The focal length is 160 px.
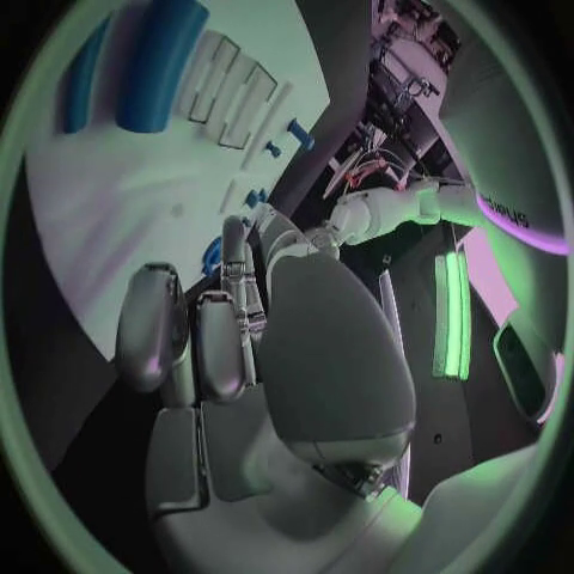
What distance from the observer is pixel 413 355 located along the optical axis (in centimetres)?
160.1

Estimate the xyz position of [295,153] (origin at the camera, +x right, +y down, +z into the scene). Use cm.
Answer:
(2.9, -23.3, 30.8)

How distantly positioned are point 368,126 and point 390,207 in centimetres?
105.8

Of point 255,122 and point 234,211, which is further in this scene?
point 234,211

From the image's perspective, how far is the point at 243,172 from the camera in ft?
0.670

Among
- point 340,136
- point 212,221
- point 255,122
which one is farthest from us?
point 340,136

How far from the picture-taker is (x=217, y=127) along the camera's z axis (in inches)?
4.11

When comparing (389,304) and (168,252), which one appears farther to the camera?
(389,304)

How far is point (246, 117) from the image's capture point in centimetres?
11.6

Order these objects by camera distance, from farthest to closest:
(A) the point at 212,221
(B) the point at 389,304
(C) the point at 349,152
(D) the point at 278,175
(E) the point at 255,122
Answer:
1. (B) the point at 389,304
2. (C) the point at 349,152
3. (D) the point at 278,175
4. (A) the point at 212,221
5. (E) the point at 255,122

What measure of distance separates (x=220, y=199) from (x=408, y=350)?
2439mm

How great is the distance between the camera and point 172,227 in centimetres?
15.4

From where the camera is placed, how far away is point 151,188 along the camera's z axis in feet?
0.323

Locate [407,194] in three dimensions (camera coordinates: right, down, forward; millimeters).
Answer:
(396, -234, 390)

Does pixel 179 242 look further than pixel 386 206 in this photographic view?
No

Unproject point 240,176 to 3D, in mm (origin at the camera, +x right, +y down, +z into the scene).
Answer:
(-60, -127, 207)

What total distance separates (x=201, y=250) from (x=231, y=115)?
193 mm

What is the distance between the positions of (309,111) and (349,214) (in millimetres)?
233

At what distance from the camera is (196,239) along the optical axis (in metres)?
0.220

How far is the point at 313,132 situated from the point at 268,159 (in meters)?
0.153

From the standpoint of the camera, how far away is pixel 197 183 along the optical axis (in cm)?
14.6

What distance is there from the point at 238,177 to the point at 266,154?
0.169 ft

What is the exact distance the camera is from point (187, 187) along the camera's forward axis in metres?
0.136
